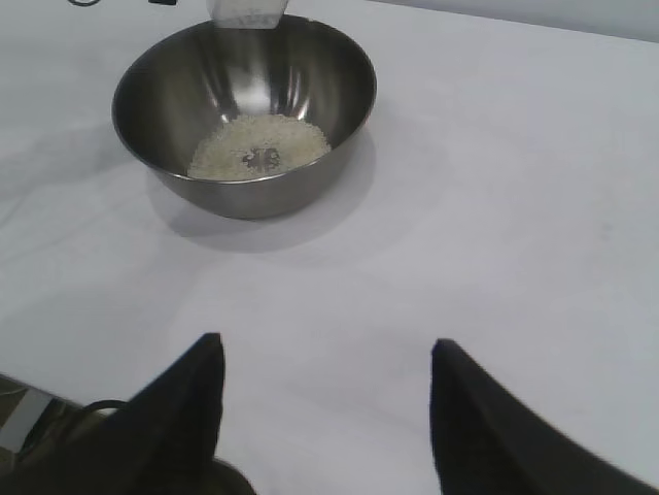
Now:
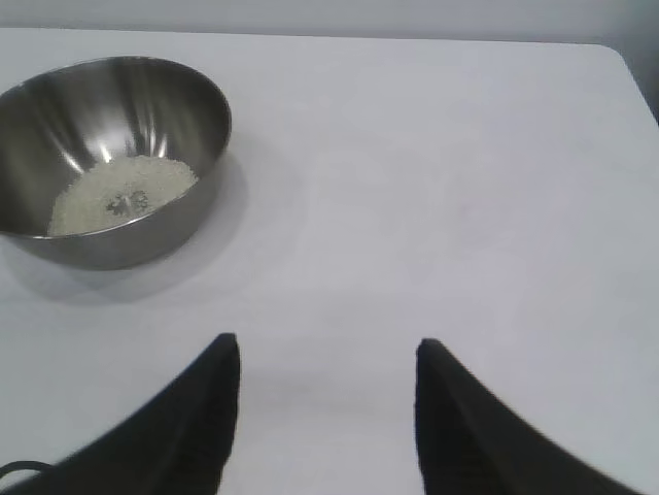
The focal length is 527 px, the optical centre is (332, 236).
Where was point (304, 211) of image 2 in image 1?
[428, 198]
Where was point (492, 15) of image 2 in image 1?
out of view
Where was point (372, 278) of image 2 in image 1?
[486, 282]
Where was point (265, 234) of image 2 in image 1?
[384, 214]
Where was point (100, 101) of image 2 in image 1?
[254, 56]
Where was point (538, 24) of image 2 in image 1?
out of view
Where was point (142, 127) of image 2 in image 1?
[288, 87]
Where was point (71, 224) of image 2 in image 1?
[208, 169]
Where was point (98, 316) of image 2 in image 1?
[217, 259]
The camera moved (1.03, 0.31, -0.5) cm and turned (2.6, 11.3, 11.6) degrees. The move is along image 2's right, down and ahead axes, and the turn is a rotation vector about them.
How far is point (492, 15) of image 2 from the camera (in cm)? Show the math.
In image 1: out of view, so can't triangulate
Estimated depth ≈ 61.8 cm
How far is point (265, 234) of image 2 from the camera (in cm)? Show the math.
In image 1: (384, 214)
Lens distortion: small
Corrected for the turn = (384, 214) rotated by (-2.6, -11.3, -11.6) degrees = (277, 238)
Shift in x = 277 − 265 = 12 px
Pixels from centre = 277 − 332 = -55 px
Depth = (focal length × move right − pixels from centre × move ahead) / shift = (527 × 1.03 − (-55) × (-0.5)) / 12 = (542.81 − 27.5) / 12 = 515.31 / 12 = 42.9 cm
